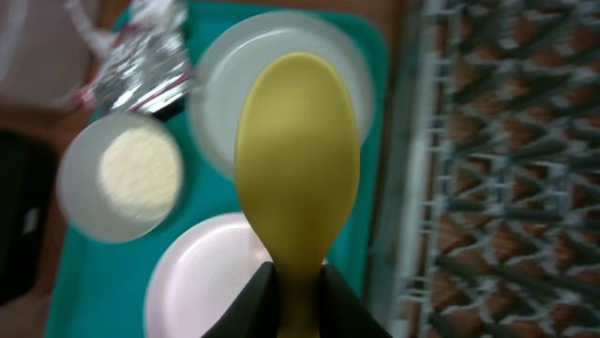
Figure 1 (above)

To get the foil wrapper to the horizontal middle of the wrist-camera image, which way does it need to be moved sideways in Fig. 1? right
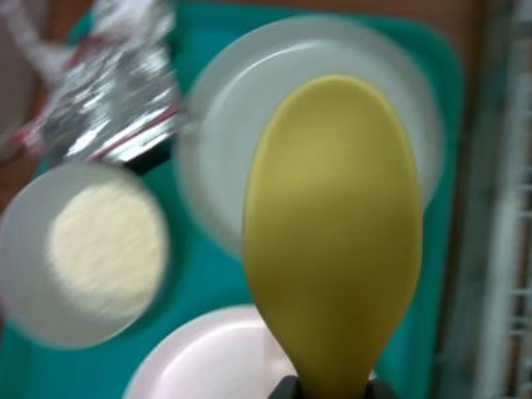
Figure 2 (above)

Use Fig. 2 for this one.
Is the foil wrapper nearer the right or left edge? left
